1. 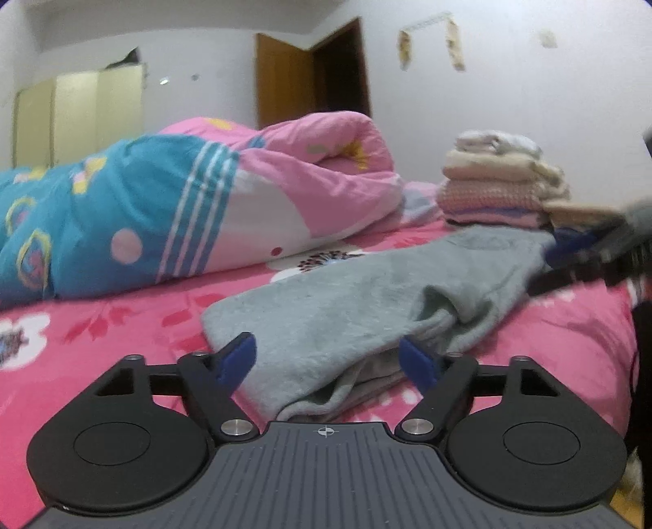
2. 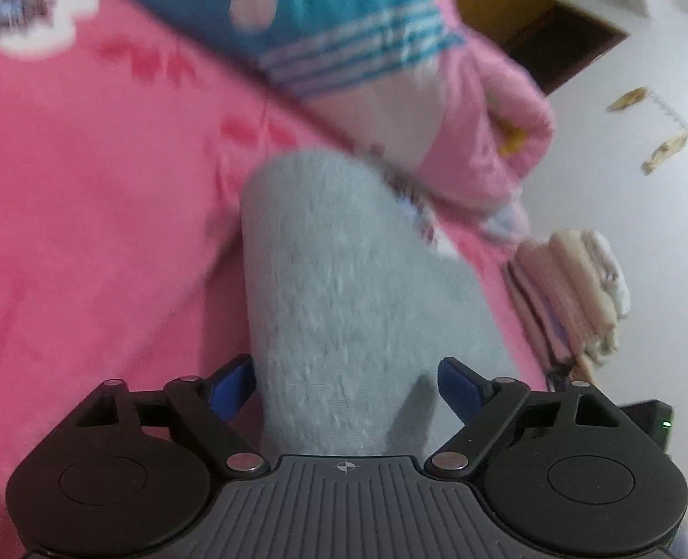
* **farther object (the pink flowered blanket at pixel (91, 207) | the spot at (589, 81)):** the spot at (589, 81)
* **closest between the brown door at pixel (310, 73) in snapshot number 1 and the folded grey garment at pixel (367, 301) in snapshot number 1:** the folded grey garment
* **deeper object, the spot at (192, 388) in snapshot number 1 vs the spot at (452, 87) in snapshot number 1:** the spot at (452, 87) in snapshot number 1
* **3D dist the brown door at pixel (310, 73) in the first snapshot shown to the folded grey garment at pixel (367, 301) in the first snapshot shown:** 3061 millimeters
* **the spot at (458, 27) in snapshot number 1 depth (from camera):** 1333 millimeters
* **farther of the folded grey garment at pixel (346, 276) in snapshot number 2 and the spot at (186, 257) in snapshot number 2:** the spot at (186, 257) in snapshot number 2
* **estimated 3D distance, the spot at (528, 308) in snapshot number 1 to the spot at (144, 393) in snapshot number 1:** 355 millimeters
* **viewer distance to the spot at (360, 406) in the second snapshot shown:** 115 millimeters
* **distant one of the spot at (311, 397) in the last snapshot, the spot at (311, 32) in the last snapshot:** the spot at (311, 32) in the last snapshot
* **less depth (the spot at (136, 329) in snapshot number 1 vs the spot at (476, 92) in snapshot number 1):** the spot at (136, 329) in snapshot number 1
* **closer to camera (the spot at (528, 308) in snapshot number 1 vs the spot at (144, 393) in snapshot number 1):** the spot at (144, 393) in snapshot number 1
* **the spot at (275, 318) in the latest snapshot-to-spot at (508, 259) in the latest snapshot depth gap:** 664 millimeters
